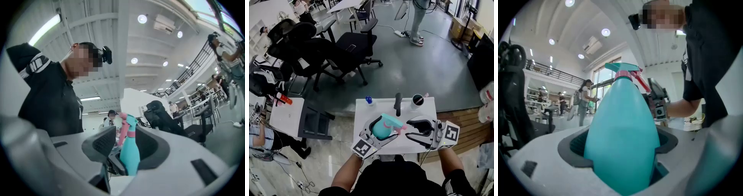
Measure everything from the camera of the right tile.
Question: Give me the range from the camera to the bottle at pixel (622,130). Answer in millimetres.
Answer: The depth is 59 millimetres.

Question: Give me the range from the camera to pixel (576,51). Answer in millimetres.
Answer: The depth is 3396 millimetres.

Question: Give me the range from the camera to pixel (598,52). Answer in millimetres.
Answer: The depth is 3826 millimetres.

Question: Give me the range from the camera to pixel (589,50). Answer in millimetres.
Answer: The depth is 3483 millimetres.

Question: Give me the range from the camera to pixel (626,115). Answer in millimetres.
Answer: The depth is 67 millimetres.

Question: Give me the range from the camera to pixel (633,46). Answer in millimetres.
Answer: The depth is 1223 millimetres.

